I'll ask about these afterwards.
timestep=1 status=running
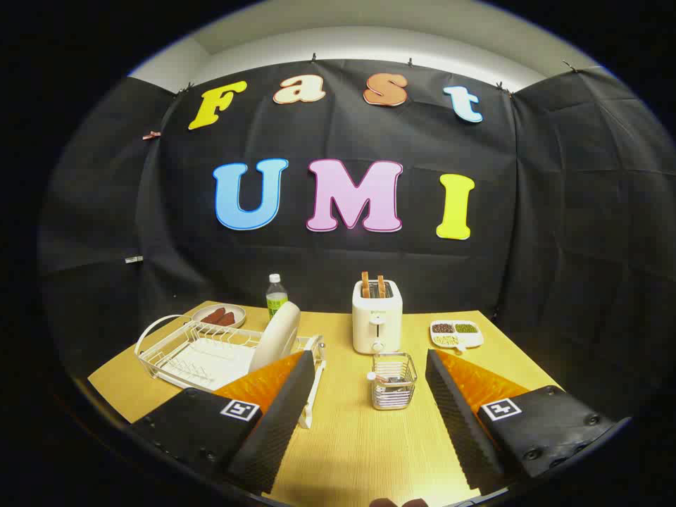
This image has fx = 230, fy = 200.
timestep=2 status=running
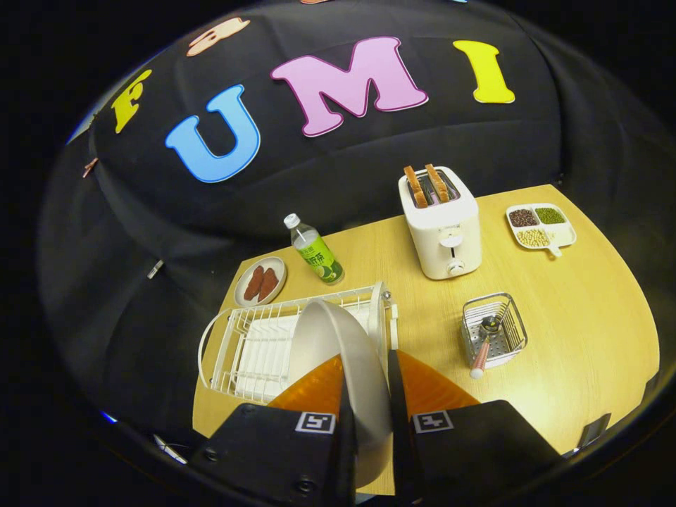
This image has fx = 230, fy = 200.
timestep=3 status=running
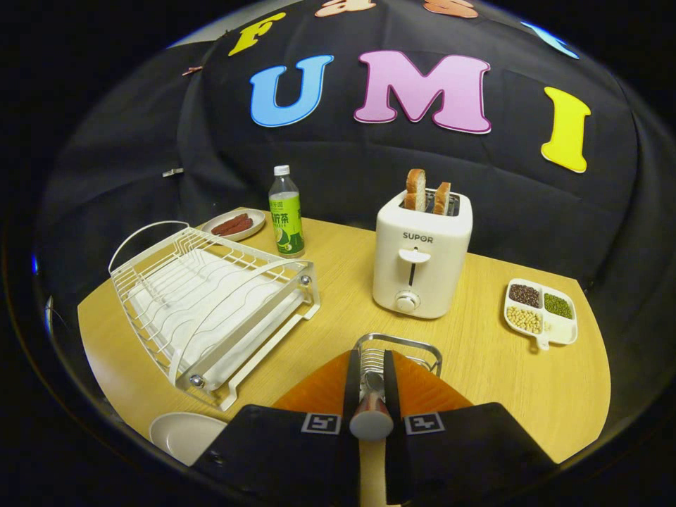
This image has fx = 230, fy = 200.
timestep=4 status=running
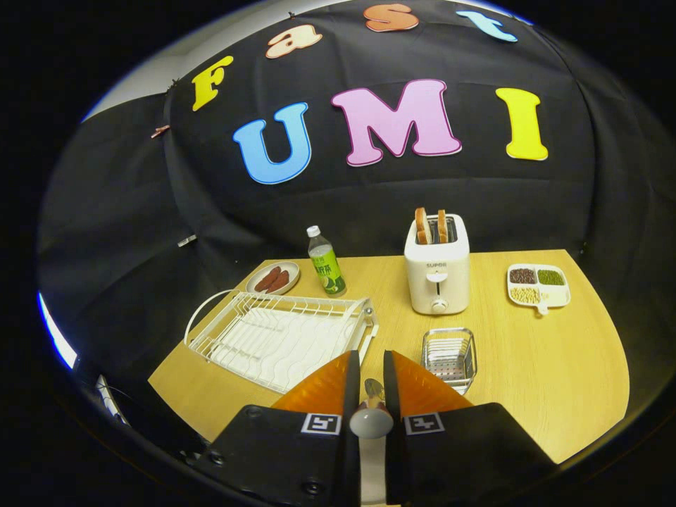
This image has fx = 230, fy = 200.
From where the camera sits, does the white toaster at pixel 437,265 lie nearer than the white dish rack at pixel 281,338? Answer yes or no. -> yes
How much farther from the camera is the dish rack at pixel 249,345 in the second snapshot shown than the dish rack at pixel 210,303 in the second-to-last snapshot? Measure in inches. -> 5.8 inches
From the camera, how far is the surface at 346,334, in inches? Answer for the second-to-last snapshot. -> 11.6 inches
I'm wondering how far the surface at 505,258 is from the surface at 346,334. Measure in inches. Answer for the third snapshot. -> 21.3 inches
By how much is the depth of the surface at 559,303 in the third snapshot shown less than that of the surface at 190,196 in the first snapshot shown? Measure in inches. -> 22.1 inches
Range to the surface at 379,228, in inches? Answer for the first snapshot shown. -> 32.8 inches
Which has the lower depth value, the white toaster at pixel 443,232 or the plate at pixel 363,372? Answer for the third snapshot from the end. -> the plate
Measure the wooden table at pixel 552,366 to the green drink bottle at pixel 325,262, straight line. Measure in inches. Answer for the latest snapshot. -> 21.1 inches
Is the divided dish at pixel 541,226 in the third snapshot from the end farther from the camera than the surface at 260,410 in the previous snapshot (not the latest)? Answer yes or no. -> yes
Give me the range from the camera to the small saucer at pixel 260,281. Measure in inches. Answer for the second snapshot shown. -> 25.2 inches
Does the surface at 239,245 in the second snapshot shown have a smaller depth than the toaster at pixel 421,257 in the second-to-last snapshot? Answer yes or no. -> no
